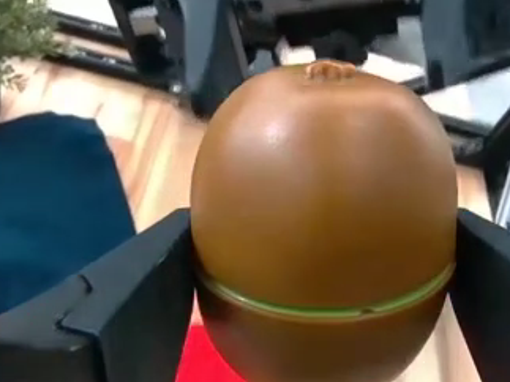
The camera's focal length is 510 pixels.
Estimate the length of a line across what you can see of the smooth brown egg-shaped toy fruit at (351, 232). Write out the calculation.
True size ≈ 4.7 cm
Endpoints: (191, 232), (455, 232)
Apparent size = 455 − 191 = 264 px
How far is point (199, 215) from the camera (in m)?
0.090
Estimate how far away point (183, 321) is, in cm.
9.4
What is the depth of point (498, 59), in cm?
20.5
